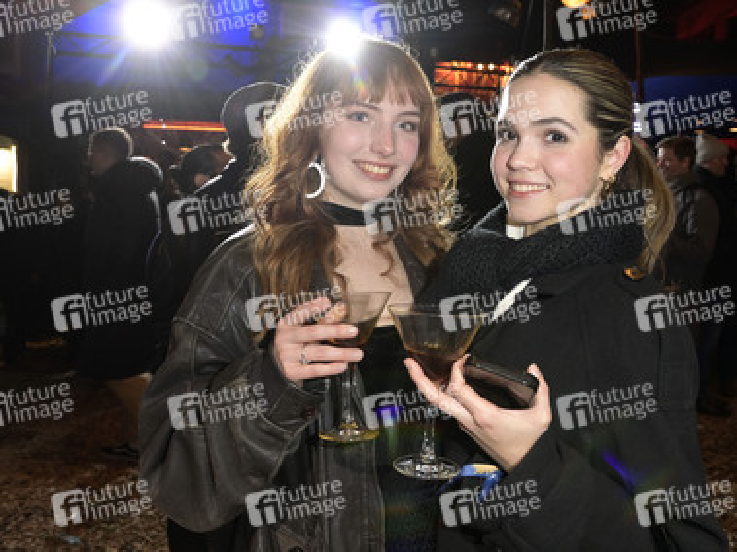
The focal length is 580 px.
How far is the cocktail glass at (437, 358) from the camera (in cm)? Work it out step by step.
Edge pixels: (432, 306), (435, 480)
True size ≈ 18.0 cm
Apparent size = √((435 - 432)² + (480 - 306)²) = 174 px
Distance = focal length · true size / apparent size = 580 · 18.0 / 174 = 60.0 cm
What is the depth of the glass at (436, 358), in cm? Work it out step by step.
Edge pixels: (434, 306), (438, 479)
True size ≈ 18.0 cm
Apparent size = √((438 - 434)² + (479 - 306)²) = 173 px
Distance = focal length · true size / apparent size = 580 · 18.0 / 173 = 60.3 cm
